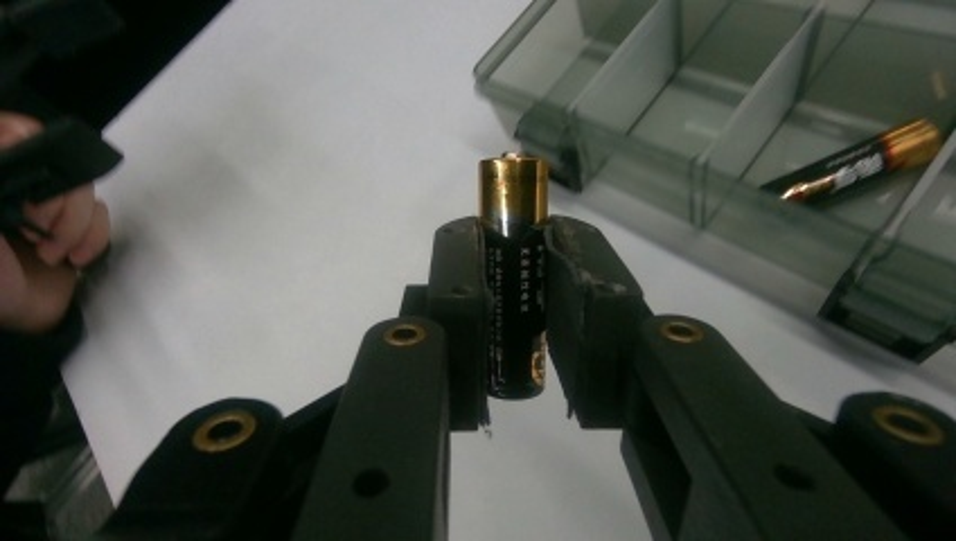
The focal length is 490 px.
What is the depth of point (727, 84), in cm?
19.6
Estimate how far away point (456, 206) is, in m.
0.223
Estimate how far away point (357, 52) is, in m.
0.305
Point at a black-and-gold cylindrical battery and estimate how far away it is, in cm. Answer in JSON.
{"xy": [512, 174], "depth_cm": 9.3}
